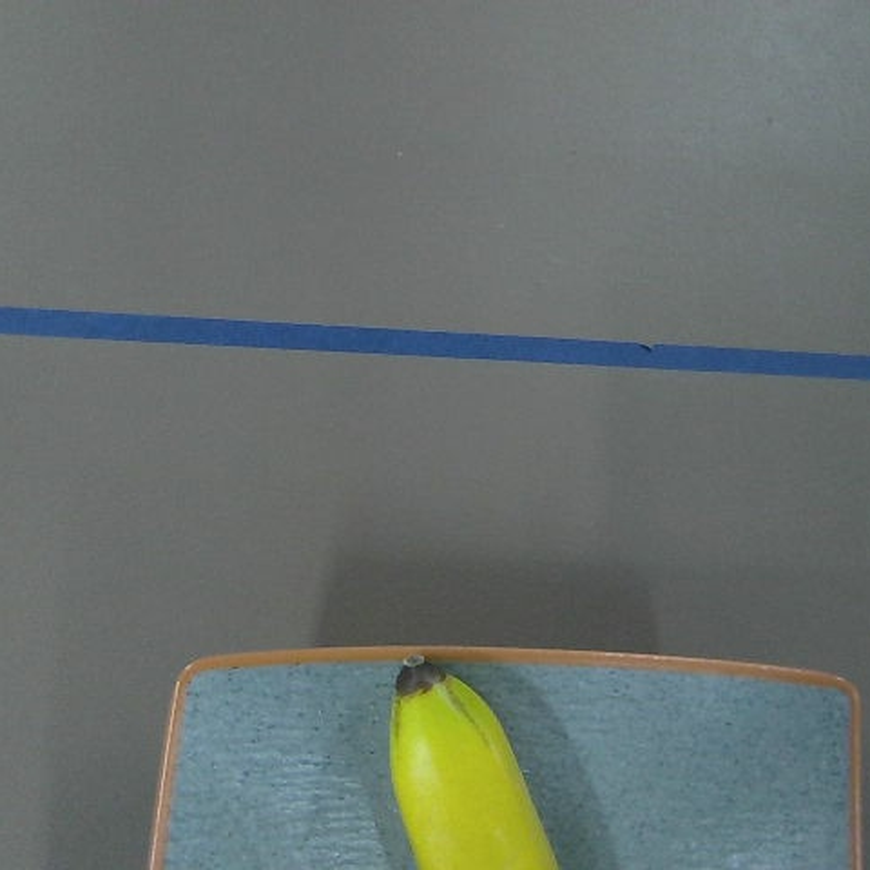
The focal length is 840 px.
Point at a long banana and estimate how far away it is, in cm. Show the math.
Pixel: (470, 814)
Opposite edges: (395, 796), (512, 752)
Size in pixels = sqrt((512 - 395)^2 + (796 - 752)^2) = 125 px
Real size: about 3.5 cm
Depth = focal length * real size / size in pixels = 840 * 3.5 / 125 = 23.5 cm
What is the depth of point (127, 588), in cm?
30.1
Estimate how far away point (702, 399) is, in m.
0.336
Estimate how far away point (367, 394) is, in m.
0.320
